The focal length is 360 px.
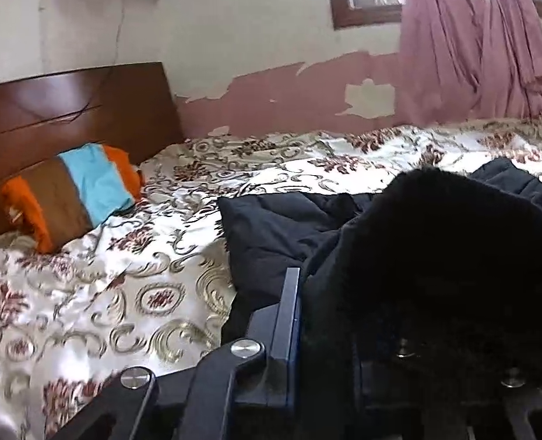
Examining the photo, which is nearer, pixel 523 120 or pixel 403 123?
pixel 523 120

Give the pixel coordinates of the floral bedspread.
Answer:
(92,295)

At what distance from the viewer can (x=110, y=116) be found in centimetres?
129.9

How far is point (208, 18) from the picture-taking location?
1497 mm

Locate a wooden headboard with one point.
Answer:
(5,131)

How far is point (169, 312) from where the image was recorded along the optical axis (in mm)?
418

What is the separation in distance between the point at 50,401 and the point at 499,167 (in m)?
0.73

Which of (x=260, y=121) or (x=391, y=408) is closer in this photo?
(x=391, y=408)

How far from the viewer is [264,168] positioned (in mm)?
1197

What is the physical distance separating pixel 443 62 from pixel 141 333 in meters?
1.33

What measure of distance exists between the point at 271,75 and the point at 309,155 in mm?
554

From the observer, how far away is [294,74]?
1.46 m

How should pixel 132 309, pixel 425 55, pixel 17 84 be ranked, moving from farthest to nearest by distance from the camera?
1. pixel 425 55
2. pixel 17 84
3. pixel 132 309

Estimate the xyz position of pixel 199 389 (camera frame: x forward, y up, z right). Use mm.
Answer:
(67, -35, -16)

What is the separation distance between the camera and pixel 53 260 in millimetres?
747

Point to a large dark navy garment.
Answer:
(472,248)

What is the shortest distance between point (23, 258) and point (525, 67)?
172.4 cm

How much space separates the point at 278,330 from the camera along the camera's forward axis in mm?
89

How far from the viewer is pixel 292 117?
1.54m

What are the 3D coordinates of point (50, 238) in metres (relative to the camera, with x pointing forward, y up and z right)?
(0.823, -0.062, -0.586)
